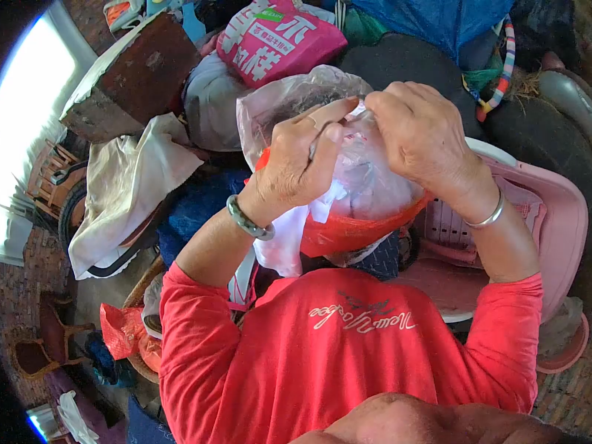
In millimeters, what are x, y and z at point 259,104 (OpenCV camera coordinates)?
(-88, -263, 464)

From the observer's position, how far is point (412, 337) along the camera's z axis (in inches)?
8.74

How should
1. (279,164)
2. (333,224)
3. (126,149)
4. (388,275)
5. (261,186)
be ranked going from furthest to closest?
(126,149), (388,275), (333,224), (261,186), (279,164)

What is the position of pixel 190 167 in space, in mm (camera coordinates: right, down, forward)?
(-313, -159, 609)

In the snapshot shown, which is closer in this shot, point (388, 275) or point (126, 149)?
point (388, 275)

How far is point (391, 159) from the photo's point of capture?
0.609ft

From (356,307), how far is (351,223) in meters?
0.121

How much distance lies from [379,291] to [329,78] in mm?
484

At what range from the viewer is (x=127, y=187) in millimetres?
685

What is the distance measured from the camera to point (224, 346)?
212 millimetres

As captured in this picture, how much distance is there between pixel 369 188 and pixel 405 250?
0.652 metres

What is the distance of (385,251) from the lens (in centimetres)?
56.7

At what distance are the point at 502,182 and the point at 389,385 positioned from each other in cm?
88.8

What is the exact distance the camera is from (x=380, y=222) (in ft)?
1.106

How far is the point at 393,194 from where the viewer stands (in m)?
0.290

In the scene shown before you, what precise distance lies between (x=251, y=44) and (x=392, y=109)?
75.9cm

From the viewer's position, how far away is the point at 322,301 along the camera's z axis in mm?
276

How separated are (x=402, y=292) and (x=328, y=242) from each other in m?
0.143

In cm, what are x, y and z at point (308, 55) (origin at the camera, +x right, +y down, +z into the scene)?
(2.4, -56.1, 62.1)

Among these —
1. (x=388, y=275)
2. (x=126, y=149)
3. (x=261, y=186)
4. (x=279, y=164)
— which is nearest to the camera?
(x=279, y=164)

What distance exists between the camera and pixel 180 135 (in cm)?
82.5

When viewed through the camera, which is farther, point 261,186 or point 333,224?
point 333,224

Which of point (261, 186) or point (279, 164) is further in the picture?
point (261, 186)
